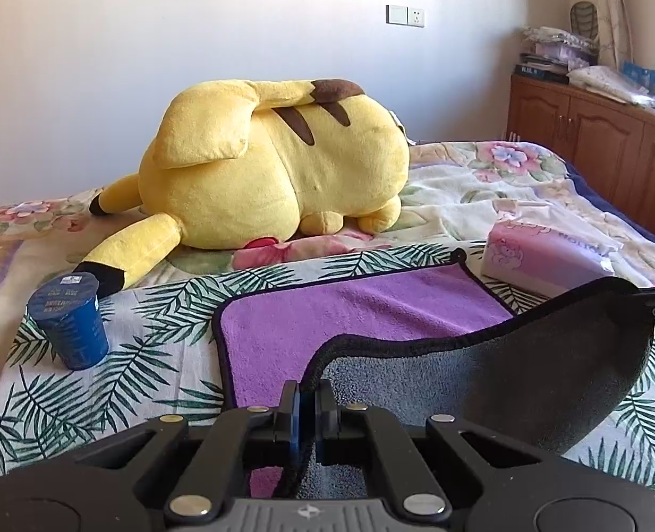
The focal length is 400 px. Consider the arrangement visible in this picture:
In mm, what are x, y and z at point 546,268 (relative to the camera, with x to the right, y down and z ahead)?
(234, -1, 375)

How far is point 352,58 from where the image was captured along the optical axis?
1359 mm

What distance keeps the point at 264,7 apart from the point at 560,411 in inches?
57.29

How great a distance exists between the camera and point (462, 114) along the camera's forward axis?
5.212ft

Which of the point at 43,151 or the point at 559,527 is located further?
the point at 43,151

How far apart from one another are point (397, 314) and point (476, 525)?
300 mm

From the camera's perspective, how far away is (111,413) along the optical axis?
0.243m

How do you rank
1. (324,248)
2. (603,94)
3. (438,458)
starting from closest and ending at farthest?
1. (438,458)
2. (324,248)
3. (603,94)

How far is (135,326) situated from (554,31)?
5.840ft

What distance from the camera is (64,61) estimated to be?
3.395ft

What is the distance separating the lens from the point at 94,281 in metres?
0.286

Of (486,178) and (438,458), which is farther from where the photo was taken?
(486,178)

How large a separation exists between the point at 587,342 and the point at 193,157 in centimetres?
40.3

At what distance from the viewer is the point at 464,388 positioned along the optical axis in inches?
7.19

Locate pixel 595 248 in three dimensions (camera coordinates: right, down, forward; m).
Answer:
(0.300, -0.025, 0.369)

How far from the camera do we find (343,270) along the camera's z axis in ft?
1.380

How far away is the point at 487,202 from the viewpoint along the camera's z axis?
0.647 meters
